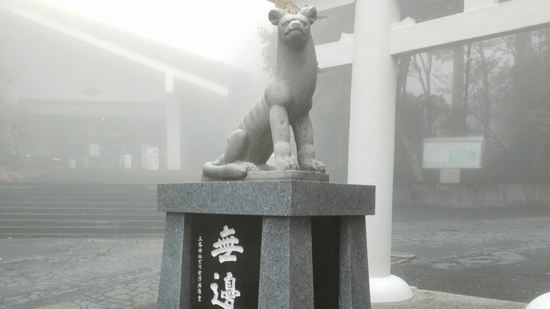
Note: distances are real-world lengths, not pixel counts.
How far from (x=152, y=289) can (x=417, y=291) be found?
3.15 meters

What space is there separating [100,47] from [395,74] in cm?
1245

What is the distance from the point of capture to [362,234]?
2.85 m

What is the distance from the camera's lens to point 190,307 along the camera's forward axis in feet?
9.27

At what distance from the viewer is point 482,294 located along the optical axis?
15.5 ft

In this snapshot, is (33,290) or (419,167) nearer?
(33,290)

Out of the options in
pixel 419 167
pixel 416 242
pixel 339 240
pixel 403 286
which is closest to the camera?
pixel 339 240

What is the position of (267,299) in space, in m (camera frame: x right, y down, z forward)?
(-0.04, 0.82, 2.30)

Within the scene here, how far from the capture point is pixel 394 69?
14.4 feet

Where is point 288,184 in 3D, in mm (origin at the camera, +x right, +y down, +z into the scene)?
(72, 164, 2211)

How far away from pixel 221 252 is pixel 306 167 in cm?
80

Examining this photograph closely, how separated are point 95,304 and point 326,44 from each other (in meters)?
3.98

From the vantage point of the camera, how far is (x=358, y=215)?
2773mm

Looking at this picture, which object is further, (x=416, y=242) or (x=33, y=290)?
(x=416, y=242)

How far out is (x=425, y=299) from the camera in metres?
4.29

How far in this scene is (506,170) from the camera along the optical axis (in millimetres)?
9812

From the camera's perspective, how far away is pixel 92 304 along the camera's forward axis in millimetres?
4387

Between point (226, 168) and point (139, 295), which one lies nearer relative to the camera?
point (226, 168)

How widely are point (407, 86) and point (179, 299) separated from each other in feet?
36.1

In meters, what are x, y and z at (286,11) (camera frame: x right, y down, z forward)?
(0.09, -1.14, 3.22)

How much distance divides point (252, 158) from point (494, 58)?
9.74 metres

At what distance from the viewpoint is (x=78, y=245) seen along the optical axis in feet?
27.4

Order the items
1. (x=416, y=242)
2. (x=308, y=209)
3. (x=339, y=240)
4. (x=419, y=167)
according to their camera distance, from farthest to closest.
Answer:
(x=419, y=167), (x=416, y=242), (x=339, y=240), (x=308, y=209)
